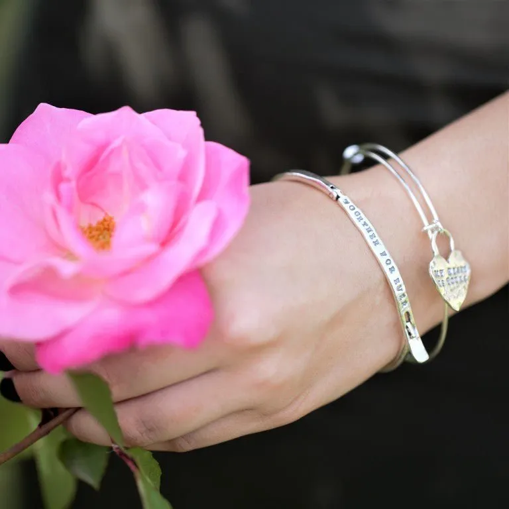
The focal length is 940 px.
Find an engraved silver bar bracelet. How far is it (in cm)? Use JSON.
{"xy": [381, 257], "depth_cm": 25.1}
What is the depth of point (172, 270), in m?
0.185
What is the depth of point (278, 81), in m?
0.330
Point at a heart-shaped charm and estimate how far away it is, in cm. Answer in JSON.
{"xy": [451, 278], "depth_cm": 26.4}
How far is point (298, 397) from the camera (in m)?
0.252
